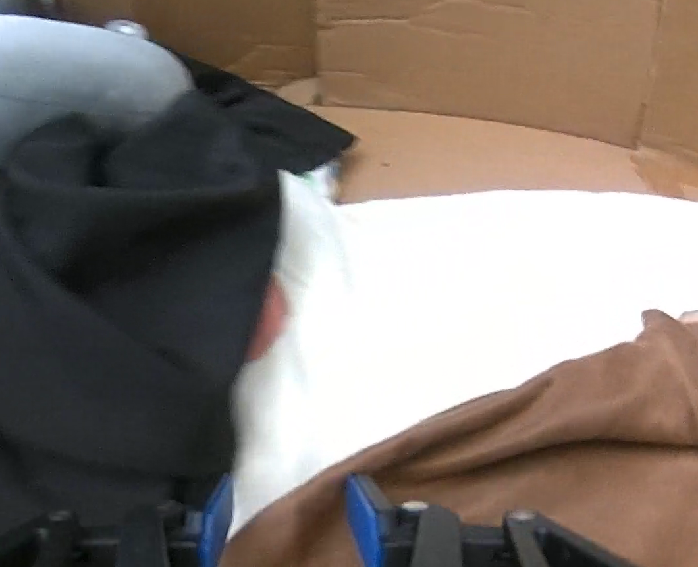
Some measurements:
- Depth of point <340, 199> from the viewer? I need it in centimetres.
- Depth: 34.4 centimeters.
- closer to camera: point <282, 284> or point <496, 473>?
- Closer: point <496, 473>
- What's the z-distance of point <446, 351> from the camera? I need it in centimetres.
- About 22.3 centimeters.
- Which has the larger distance to the camera, point <299, 263> or point <265, 480>?
- That's point <299, 263>.
- What distance is point <184, 329> from the camera at? I need it in centimetres.
- It's 16.3 centimeters away.
- Estimate the real-world distance between point <299, 263> and point <446, 351>. I need it in centimetres.
- The distance is about 8.1 centimeters.
